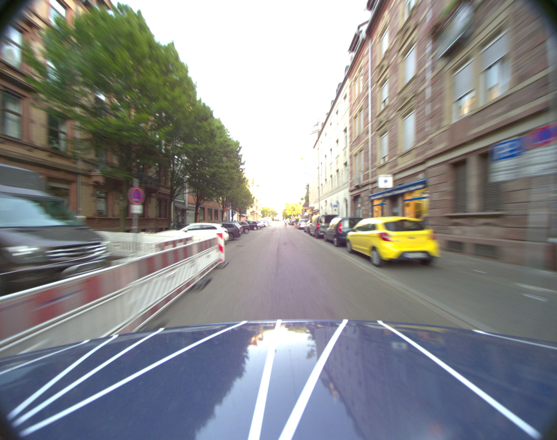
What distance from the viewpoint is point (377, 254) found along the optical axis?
574 centimetres

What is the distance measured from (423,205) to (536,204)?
5.22 metres

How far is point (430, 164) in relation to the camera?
8.64 m

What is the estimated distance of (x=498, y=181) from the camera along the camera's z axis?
4.50m

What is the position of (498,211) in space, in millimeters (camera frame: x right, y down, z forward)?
(6879, -343, 6159)

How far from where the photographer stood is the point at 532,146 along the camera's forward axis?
3.94 m

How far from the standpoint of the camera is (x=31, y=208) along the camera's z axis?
4.56 meters

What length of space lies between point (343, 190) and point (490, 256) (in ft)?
51.6

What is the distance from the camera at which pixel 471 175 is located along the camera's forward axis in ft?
22.1

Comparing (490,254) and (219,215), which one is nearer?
(490,254)

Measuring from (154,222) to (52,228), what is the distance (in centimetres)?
1741

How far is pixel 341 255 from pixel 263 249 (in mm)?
4688

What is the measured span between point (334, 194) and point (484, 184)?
18459 mm

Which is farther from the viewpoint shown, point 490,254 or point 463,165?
point 463,165

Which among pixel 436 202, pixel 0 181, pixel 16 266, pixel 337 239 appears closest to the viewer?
pixel 16 266

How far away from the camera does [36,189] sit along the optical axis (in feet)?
16.6

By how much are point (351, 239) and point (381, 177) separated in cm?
587

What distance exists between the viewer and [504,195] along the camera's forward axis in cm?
580

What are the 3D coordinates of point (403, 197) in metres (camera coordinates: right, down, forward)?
(6.87, -1.36, 10.85)

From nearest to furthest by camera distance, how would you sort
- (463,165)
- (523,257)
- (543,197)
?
(543,197) < (523,257) < (463,165)

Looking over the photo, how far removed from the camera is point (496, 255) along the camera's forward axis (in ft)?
19.6

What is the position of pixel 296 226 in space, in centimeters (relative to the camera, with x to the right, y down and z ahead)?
(312, 80, 3541)

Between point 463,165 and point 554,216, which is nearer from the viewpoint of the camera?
point 554,216
